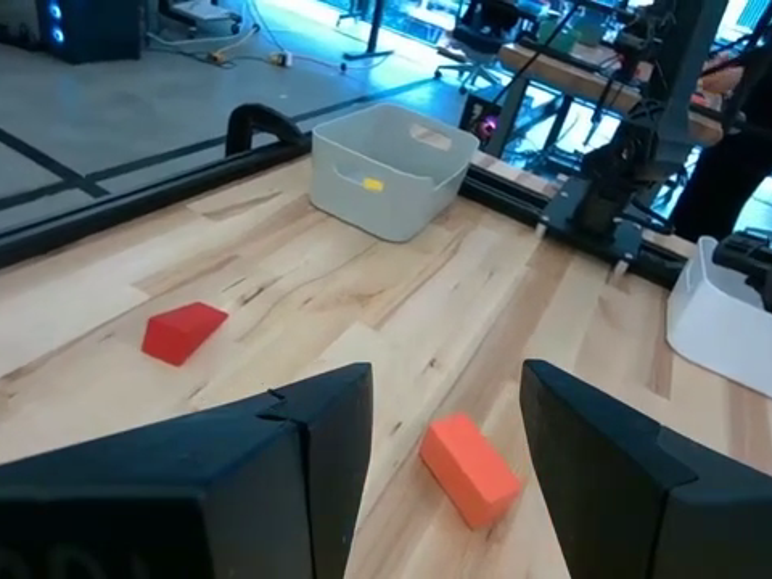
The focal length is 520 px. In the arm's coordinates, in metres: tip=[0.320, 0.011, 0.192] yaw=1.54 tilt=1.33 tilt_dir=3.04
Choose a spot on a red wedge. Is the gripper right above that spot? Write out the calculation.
Red wedge: pixel (182, 332)
Spot straight below the gripper: below the picture
Gap right in the picture ~ -0.112 m
Gap up in the picture ~ 0.194 m
Picture right, in the arm's axes = (cos(yaw), sin(yaw)) = (cos(1.54), sin(1.54)) = (0.031, 1.000)
Picture up, in the arm's axes = (-sin(yaw), cos(yaw)) = (-1.000, 0.031)
Move = gap right * picture right + gap up * picture up = -0.112 * (0.031, 1.000) + 0.194 * (-1.000, 0.031) = (-0.197, -0.106) m
Goal = tip + move = (0.320, 0.011) + (-0.197, -0.106) = (0.123, -0.095) m
Distance to move = sqrt((-0.197)**2 + (-0.106)**2) = 0.224 m
Lined up (within 0.02 m)? 0.224 >= 0.02, so no
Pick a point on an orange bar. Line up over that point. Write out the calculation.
Orange bar: pixel (470, 468)
Spot straight below the gripper: below the picture
Gap right in the picture ~ 0.080 m
Gap up in the picture ~ 0.119 m
Picture right, in the arm's axes = (cos(yaw), sin(yaw)) = (cos(1.54), sin(1.54)) = (0.031, 1.000)
Picture up, in the arm's axes = (-sin(yaw), cos(yaw)) = (-1.000, 0.031)
Move = gap right * picture right + gap up * picture up = 0.080 * (0.031, 1.000) + 0.119 * (-1.000, 0.031) = (-0.117, 0.084) m
Goal = tip + move = (0.320, 0.011) + (-0.117, 0.084) = (0.203, 0.095) m
Distance to move = sqrt((-0.117)**2 + 0.084**2) = 0.144 m
Lined up before moving (within 0.02 m)? 0.144 >= 0.02, so no
